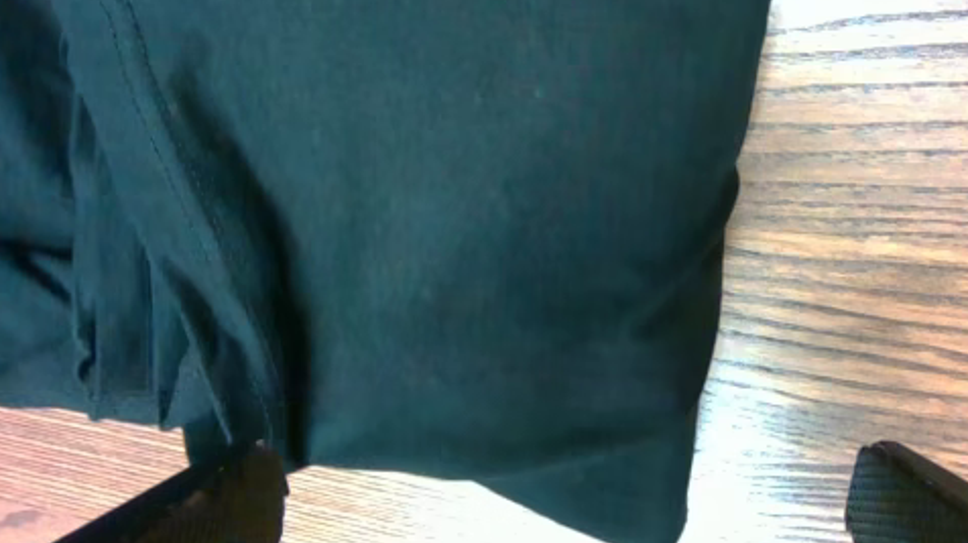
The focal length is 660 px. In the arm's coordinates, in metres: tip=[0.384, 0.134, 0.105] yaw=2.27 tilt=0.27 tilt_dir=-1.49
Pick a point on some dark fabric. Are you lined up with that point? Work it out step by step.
Dark fabric: pixel (334, 123)
Going straight down, the gripper lands at: (643, 264)
Error right in the image ≈ -0.088 m
Error up in the image ≈ 0.038 m
Image right, in the arm's axes = (cos(yaw), sin(yaw)) = (cos(2.27), sin(2.27)) = (-0.644, 0.765)
Image up, in the arm's axes = (-sin(yaw), cos(yaw)) = (-0.765, -0.644)
Move = error right · image right + error up · image up = -0.088 · (-0.644, 0.765) + 0.038 · (-0.765, -0.644) = (0.028, -0.092) m
New position = tip + move = (0.384, 0.134) + (0.028, -0.092) = (0.412, 0.042) m
Length of the move = √(0.028² + (-0.092)²) = 0.096 m
Lined up (within 0.02 m)? 0.096 ≥ 0.02, so no
